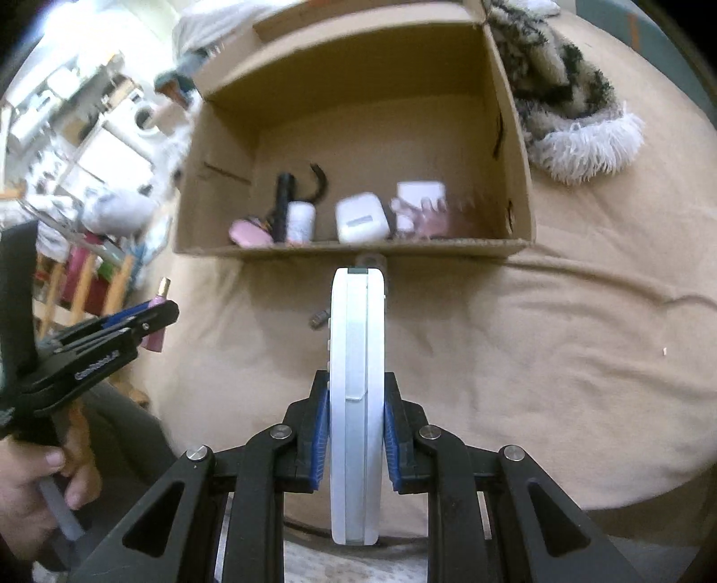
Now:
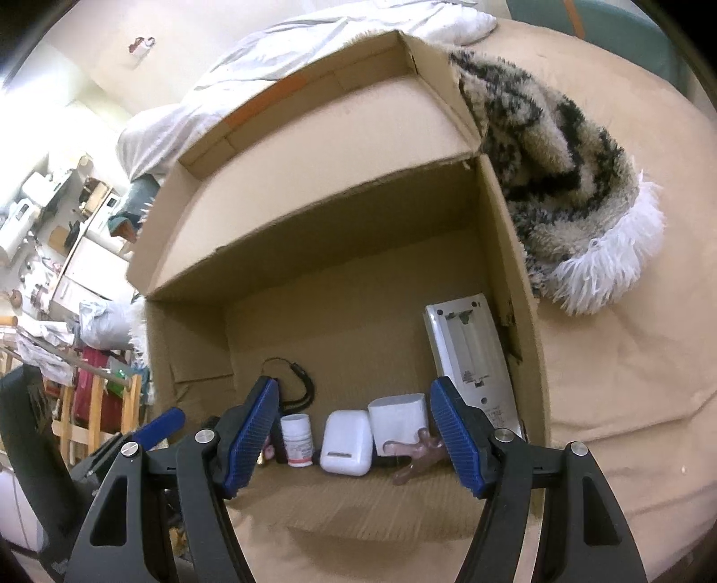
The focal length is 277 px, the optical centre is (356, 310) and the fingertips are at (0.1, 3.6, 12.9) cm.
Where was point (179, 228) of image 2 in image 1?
[246, 61]
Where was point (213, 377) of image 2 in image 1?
[235, 176]
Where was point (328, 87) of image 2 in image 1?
out of view
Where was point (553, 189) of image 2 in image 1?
[552, 102]
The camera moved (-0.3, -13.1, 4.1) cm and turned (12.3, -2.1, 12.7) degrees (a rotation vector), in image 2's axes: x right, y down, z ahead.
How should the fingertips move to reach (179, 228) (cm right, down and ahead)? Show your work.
Match in image 1: (246, 61)
Lens distortion: too large to triangulate
Depth ≈ 23.0 cm
Right of the camera ≈ -18.1 cm
Down from the camera ≈ -8.4 cm
From the fingertips = (right, down, depth) − fingertips = (-18.1, -8.4, 23.0) − (0.1, 3.6, 12.9) = (-18.2, -12.0, 10.1) cm
Between the fingers? no
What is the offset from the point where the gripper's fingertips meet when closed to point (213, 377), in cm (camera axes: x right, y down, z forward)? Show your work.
Match in image 1: (235, 176)
Lens distortion: too large to triangulate
Depth ≈ 25.8 cm
Right of the camera ≈ -15.2 cm
Down from the camera ≈ 7.1 cm
From the fingertips = (right, down, depth) − fingertips = (-15.2, 7.1, 25.8) − (0.1, 3.6, 12.9) = (-15.3, 3.5, 12.9) cm
Between the fingers? no
